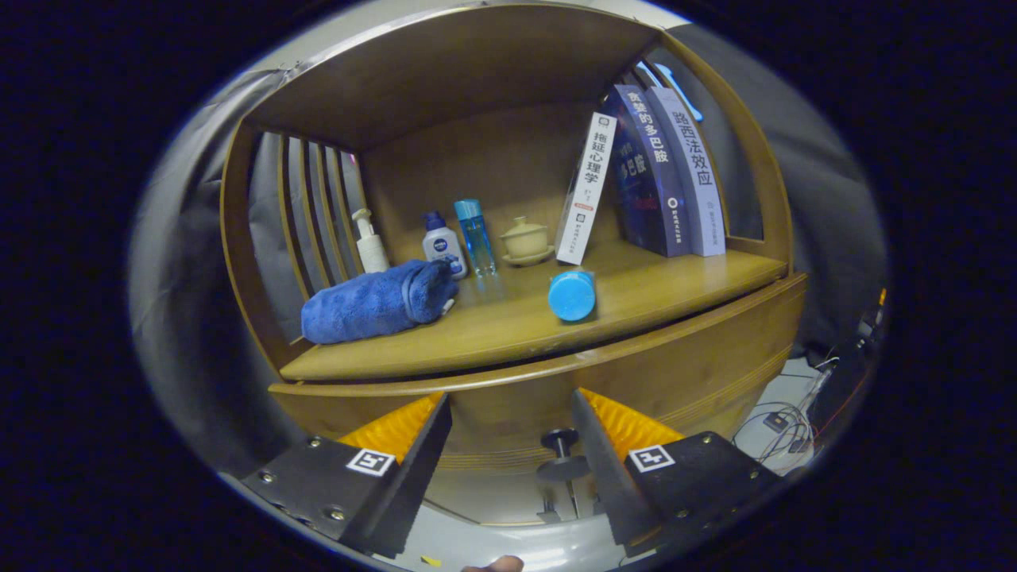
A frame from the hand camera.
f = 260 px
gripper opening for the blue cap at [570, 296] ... 3 centimetres
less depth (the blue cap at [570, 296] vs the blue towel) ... the blue cap
